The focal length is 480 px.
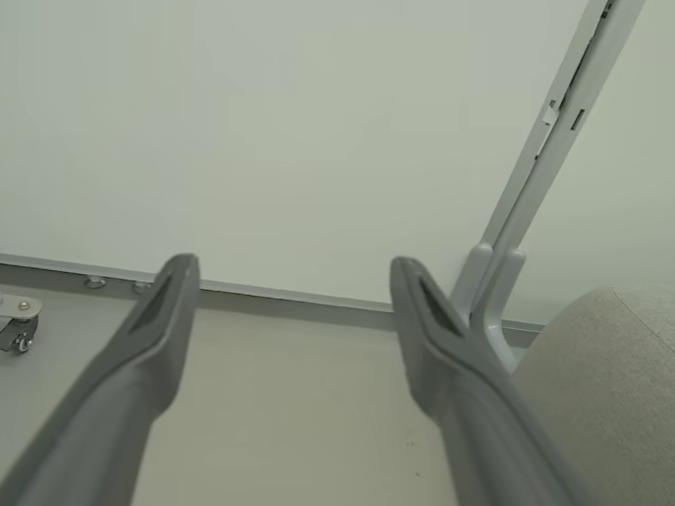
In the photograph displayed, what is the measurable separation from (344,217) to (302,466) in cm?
41.8

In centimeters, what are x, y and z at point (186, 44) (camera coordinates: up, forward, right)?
(29.9, 68.0, -21.6)

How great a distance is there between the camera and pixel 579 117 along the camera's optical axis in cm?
84.0

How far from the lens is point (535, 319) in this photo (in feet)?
3.436

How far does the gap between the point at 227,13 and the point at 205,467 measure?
64.0cm

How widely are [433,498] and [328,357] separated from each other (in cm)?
31.3

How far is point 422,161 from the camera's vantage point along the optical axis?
833 mm

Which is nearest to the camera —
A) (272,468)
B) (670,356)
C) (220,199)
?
(670,356)

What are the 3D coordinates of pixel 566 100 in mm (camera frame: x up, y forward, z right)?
(245, 829, 368)

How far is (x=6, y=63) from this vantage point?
2.119ft

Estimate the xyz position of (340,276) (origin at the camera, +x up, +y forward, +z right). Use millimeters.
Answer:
(-45, 919, 5)

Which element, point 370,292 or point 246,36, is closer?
point 246,36

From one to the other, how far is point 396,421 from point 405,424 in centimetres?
1.6

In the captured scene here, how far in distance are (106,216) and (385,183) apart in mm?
478

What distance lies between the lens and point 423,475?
74.3cm

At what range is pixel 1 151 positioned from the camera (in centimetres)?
70.2

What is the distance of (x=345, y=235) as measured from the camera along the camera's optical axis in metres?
0.877

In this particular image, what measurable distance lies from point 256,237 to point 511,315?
55.7cm

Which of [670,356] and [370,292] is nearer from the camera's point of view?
[670,356]

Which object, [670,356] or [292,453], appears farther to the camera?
[292,453]

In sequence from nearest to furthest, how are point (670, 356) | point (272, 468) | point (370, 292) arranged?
point (670, 356), point (272, 468), point (370, 292)

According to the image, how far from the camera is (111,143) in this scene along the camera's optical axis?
728mm

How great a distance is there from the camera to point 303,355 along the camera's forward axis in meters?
0.907
